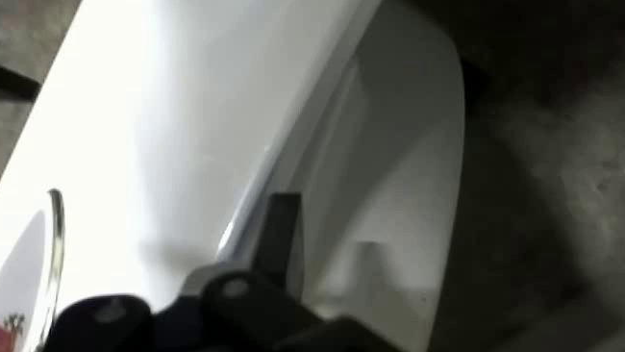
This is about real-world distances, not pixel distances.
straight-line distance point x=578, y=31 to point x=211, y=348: 1.07 metres.
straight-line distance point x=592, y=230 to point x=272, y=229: 0.97 metres.
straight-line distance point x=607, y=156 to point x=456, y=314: 0.33 metres.
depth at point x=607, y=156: 1.03 metres.
